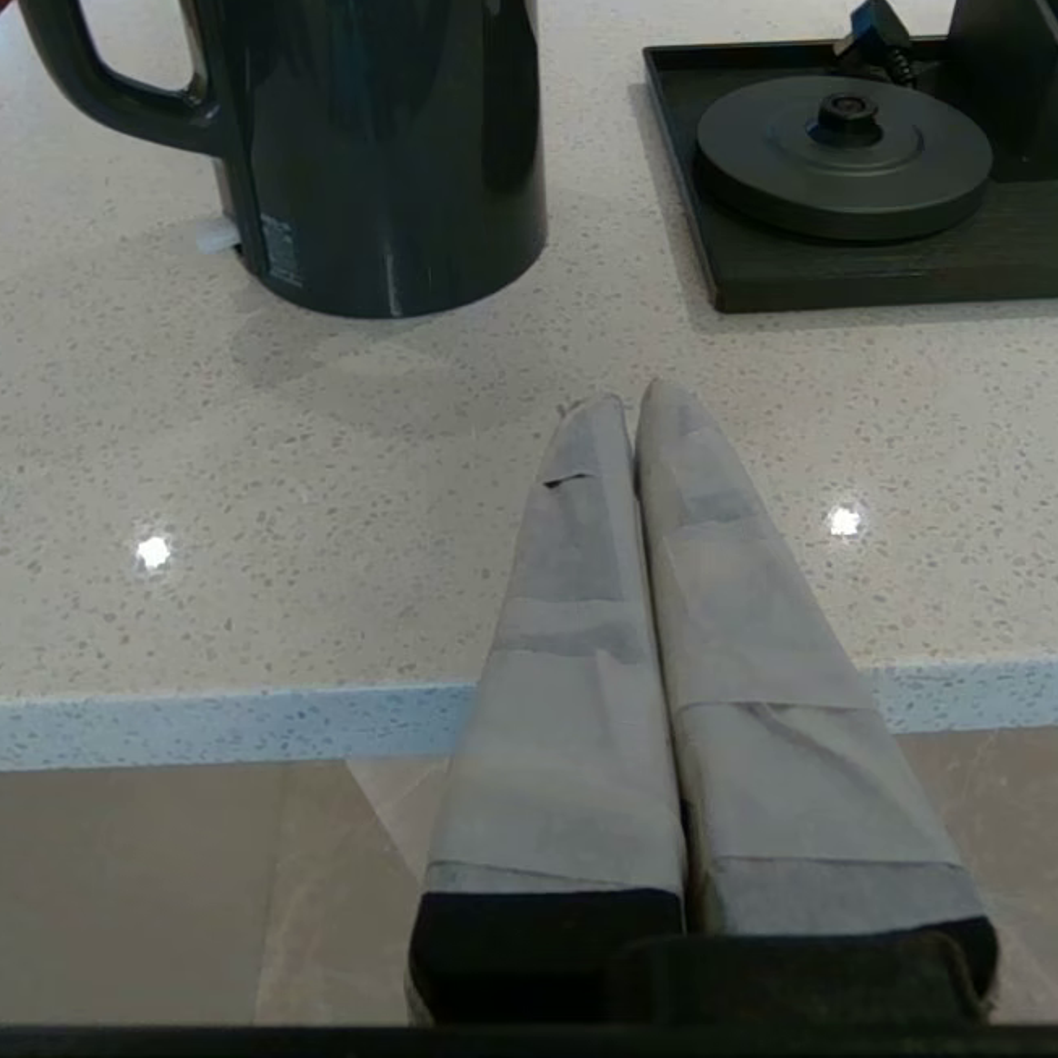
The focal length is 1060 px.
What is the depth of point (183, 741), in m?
0.324
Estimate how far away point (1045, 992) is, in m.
1.060
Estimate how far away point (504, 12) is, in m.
0.375
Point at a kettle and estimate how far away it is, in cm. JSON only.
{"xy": [373, 86], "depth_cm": 36.6}
